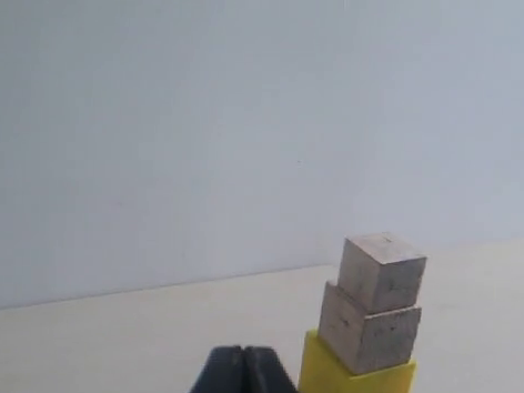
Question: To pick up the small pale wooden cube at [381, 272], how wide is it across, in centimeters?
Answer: Roughly 5.3 cm

